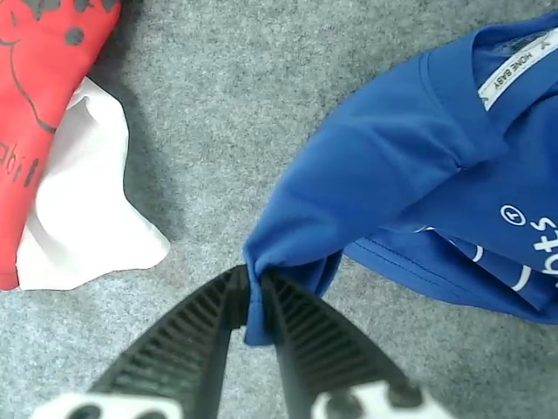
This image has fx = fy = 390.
**Question:** closest to cam between the point at <104, 150> and the point at <202, 309>?
**Answer:** the point at <202, 309>

**Question:** What's the depth of the point at <159, 239> in this frame?
**Answer:** approximately 9.2in

**Question:** Looking at this photo, is the point at <78, 85> or the point at <482, 398> farther from where the picture was taken?
**Answer:** the point at <482, 398>

**Question:** How much distance separates the camera from the loose cloth at <78, 209>?
**Answer:** approximately 9.2in

